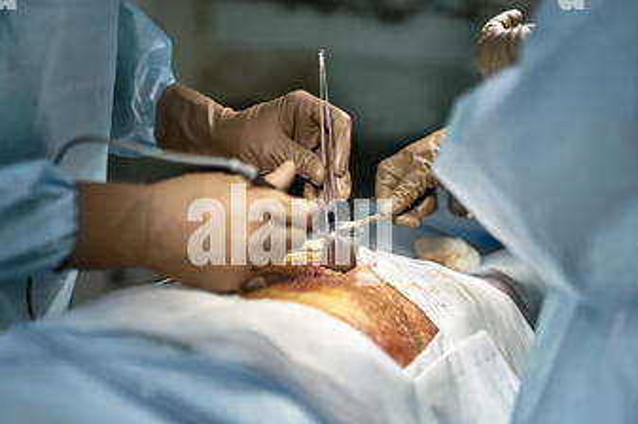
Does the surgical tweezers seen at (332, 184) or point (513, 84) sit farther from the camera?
Measured from the camera, the farther of the surgical tweezers seen at (332, 184) and point (513, 84) is the surgical tweezers seen at (332, 184).

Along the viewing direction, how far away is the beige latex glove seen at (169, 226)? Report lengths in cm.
The depth of the beige latex glove seen at (169, 226) is 69.1 cm.

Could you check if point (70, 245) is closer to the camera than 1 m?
yes

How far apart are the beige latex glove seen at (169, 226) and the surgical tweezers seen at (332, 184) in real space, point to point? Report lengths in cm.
From the beige latex glove seen at (169, 226) to the surgical tweezers seen at (332, 184) it is 20.8 cm.

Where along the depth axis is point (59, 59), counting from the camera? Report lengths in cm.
Point (59, 59) sits 78.1 cm from the camera.

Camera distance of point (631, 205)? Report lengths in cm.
Seen from the camera, point (631, 205) lies at a depth of 53.8 cm.

